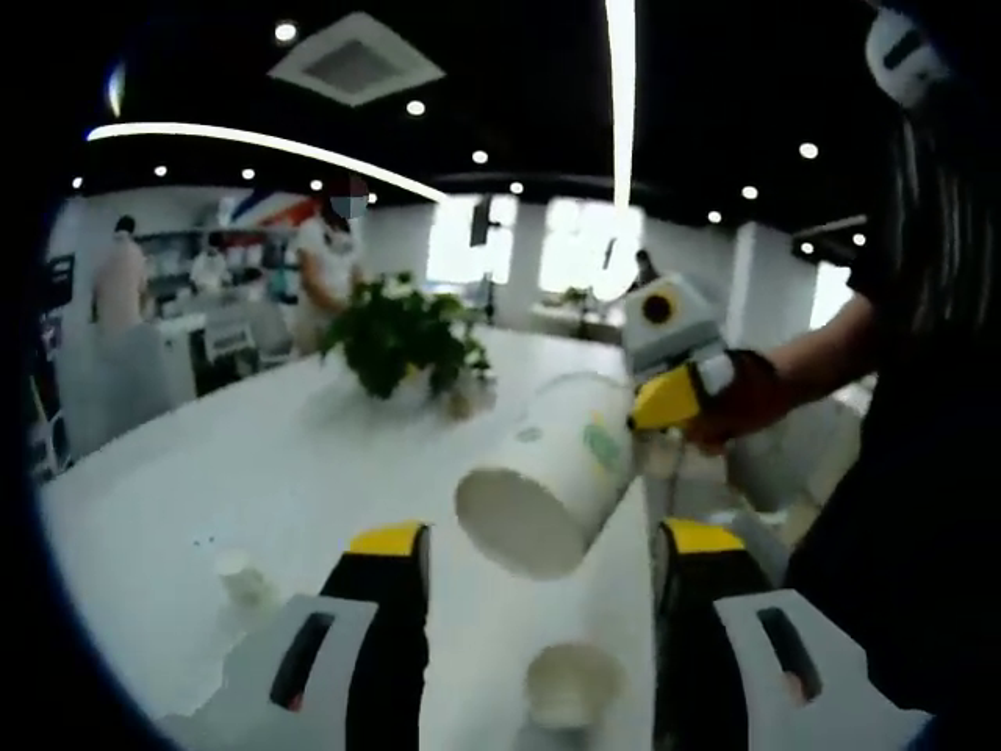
(1) Suppose the potted green plant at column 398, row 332 and the wide white paper cup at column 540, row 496 traded spots. Would the potted green plant then be nearer the camera than the wide white paper cup? Answer in JSON.
Solution: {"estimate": "yes"}
(2) Moving at the same steady speed straight from the camera, which could the gripper reach last, the potted green plant or the wide white paper cup? Answer in JSON.
Solution: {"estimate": "the potted green plant"}
